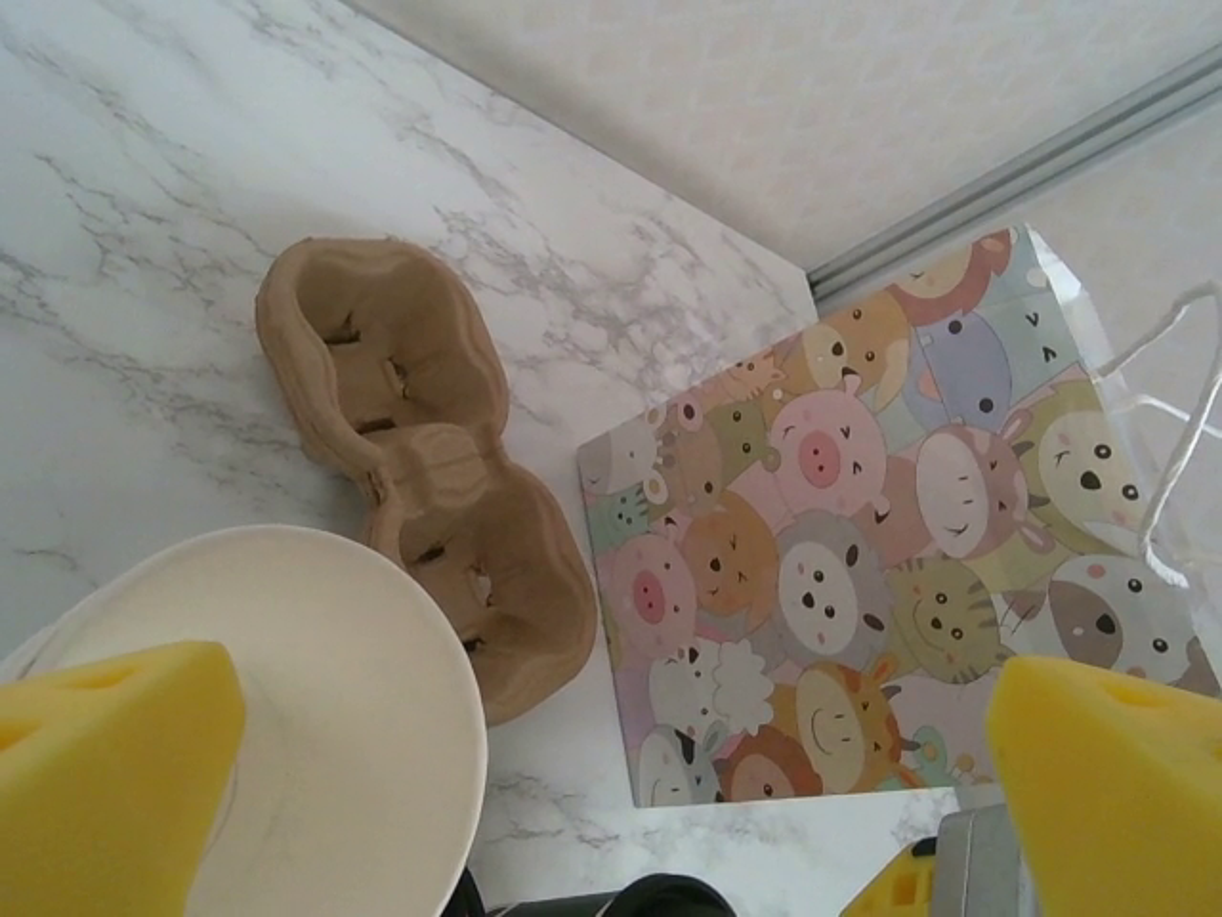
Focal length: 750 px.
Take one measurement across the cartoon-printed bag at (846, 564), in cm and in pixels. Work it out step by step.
True size ≈ 26.9 cm
Edge pixels: (610, 643), (1143, 466)
Size in pixels = √((1143 − 610)² + (643 − 466)²) = 562 px
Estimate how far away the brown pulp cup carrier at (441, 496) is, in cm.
31.3
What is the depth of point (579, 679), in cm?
40.5
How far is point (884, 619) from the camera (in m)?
0.319
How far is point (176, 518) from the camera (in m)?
0.286
